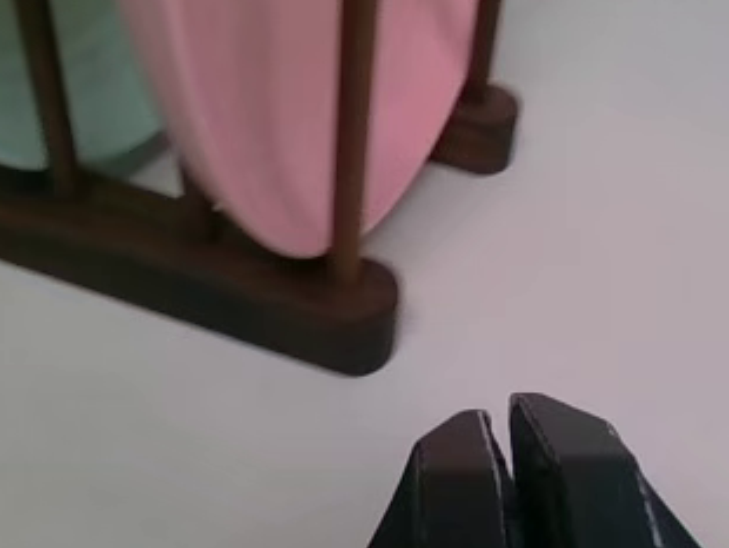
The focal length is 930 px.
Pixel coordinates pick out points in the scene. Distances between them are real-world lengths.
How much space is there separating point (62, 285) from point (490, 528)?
21.3 cm

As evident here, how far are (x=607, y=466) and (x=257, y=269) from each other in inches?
6.77

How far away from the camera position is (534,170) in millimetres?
308

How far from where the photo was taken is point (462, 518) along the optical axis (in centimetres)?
7.0

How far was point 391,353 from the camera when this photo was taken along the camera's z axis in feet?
0.788

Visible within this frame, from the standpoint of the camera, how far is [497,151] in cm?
30.1

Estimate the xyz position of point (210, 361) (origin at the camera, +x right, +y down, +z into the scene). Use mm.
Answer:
(-39, 23, 240)

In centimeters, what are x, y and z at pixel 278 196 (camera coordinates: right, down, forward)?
(-1.9, -1.7, 21.2)

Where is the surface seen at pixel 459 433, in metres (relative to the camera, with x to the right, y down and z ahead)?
(0.009, 0.015, 0.085)

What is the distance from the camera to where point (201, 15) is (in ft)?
0.576

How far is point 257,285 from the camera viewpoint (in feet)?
0.765

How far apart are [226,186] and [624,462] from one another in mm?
132

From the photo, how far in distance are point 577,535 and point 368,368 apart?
16.9 cm

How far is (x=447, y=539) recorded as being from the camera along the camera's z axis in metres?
0.068

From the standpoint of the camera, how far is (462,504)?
2.83 inches

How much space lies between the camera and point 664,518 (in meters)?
0.070
